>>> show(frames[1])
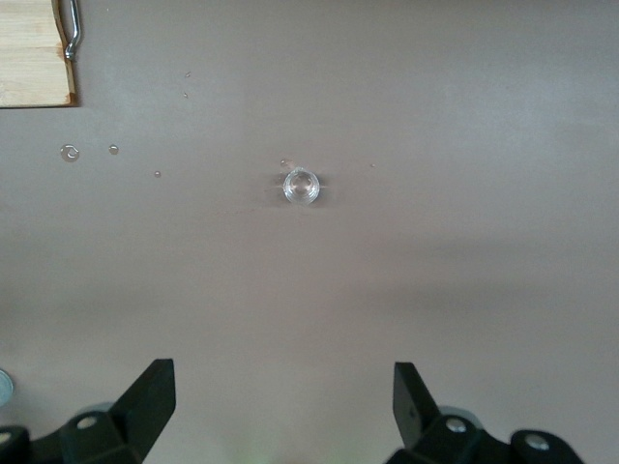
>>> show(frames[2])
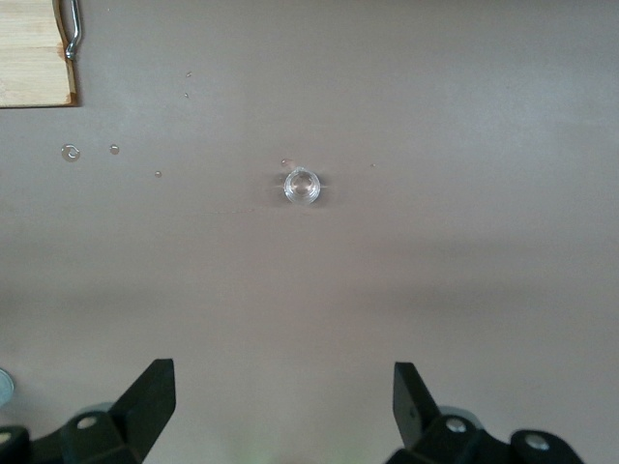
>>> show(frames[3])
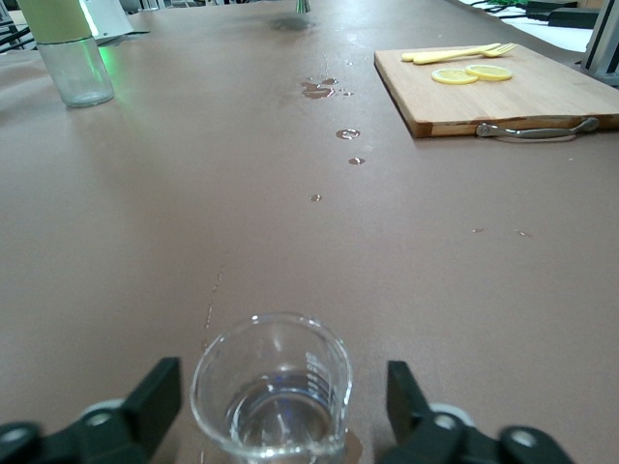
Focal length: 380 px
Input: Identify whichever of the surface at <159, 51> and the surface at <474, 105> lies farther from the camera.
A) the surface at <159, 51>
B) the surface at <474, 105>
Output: A
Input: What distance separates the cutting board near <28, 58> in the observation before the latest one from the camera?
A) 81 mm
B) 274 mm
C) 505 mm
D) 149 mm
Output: C
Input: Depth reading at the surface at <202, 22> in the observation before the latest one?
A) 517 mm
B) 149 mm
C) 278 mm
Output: A
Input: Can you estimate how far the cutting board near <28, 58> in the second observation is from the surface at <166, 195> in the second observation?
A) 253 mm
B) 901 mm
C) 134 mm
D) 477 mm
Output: A
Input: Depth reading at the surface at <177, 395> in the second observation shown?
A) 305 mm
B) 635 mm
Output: B
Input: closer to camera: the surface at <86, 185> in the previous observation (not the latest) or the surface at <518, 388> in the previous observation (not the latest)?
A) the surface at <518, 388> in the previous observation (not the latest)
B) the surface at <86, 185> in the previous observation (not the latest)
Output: B
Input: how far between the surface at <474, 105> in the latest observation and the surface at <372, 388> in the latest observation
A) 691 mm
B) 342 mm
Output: B
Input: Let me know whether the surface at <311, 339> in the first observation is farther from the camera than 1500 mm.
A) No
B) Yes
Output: A
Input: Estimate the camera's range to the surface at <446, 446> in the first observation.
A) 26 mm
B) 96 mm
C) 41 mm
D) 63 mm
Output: B
